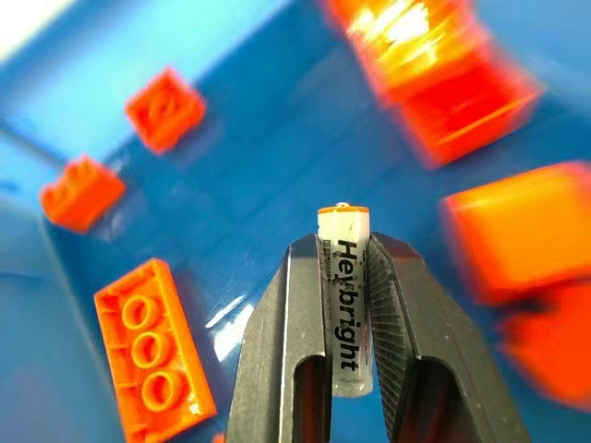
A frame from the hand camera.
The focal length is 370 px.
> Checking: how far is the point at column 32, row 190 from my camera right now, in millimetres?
About 195 millimetres
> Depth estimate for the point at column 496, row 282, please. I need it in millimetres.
About 96 millimetres
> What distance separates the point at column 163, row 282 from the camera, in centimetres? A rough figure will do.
About 14 centimetres
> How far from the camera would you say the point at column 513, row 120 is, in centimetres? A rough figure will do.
About 12 centimetres
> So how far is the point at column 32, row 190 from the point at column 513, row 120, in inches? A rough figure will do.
About 9 inches
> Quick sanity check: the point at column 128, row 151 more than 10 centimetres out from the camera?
Yes
